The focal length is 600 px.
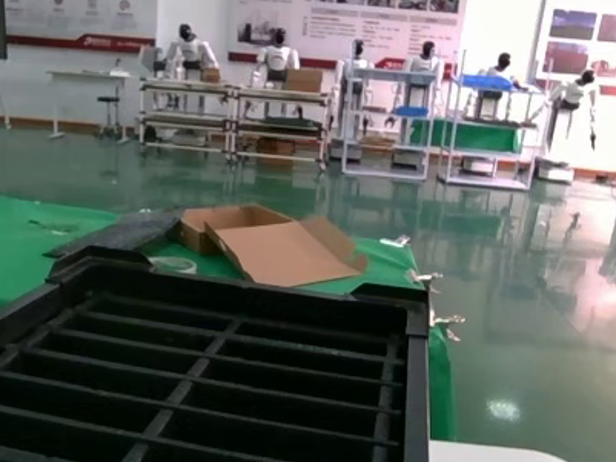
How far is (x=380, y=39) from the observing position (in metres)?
7.060

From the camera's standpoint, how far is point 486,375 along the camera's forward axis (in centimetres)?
264.8

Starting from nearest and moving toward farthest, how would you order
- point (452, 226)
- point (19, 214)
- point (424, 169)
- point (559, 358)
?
point (19, 214) → point (559, 358) → point (452, 226) → point (424, 169)

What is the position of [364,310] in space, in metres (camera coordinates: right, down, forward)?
(0.050, 0.071, 0.530)

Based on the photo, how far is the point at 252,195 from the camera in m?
5.203

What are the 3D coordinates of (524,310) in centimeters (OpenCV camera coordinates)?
(123.0, 45.7, 342.8)

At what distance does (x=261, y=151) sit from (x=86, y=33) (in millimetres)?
2635

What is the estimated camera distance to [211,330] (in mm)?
531

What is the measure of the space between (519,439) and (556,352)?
2.870 ft

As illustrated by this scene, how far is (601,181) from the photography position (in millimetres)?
7067

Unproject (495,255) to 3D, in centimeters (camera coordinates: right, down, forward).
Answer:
(135.3, 18.2, 438.4)

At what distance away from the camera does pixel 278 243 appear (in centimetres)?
120.6

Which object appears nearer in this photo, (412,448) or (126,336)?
(412,448)

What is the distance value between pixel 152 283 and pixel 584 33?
7232 millimetres

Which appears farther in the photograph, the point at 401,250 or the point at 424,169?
the point at 424,169

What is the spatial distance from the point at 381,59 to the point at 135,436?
280.71 inches

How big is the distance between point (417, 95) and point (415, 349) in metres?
6.445

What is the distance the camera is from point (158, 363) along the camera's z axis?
0.461 m

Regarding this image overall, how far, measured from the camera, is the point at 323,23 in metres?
7.087

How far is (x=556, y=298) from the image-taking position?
366.9 cm

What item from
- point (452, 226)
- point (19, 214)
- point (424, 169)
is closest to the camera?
point (19, 214)

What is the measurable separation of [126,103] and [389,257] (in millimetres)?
6537

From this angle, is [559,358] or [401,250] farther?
[559,358]
